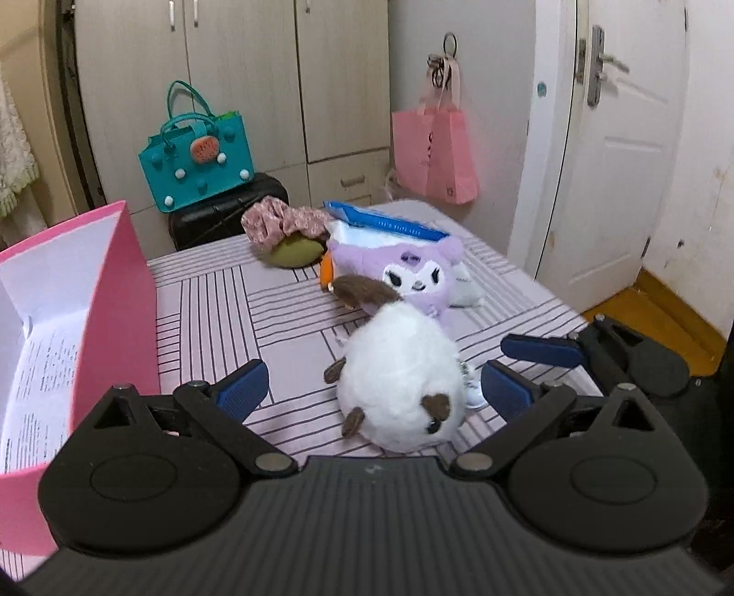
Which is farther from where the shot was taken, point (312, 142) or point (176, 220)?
point (312, 142)

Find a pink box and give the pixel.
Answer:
(115, 294)

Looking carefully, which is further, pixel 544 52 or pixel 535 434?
pixel 544 52

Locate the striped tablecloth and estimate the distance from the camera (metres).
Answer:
(220, 312), 0.307 metres

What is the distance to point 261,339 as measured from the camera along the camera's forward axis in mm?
280

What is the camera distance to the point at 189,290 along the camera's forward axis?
33.5cm

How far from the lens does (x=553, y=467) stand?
0.170ft

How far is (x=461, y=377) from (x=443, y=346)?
0.069 ft

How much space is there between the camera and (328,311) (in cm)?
30.9

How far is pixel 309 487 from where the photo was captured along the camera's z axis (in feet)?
0.167

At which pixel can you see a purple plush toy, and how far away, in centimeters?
(413, 273), 24.5 centimeters

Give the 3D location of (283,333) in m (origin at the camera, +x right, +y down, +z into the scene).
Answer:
(-0.074, 0.043, 0.286)

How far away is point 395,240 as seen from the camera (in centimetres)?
32.7

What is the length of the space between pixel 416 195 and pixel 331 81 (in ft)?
1.664

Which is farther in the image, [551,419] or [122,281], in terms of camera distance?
[122,281]

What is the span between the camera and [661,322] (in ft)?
3.726

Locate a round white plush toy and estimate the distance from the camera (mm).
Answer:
(402, 385), 164 mm

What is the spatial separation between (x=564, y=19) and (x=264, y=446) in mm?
935

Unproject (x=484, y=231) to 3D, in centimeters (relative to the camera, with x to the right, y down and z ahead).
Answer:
(33.1, -15.1, 95.2)

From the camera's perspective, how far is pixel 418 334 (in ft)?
0.599

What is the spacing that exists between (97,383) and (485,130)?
0.932m
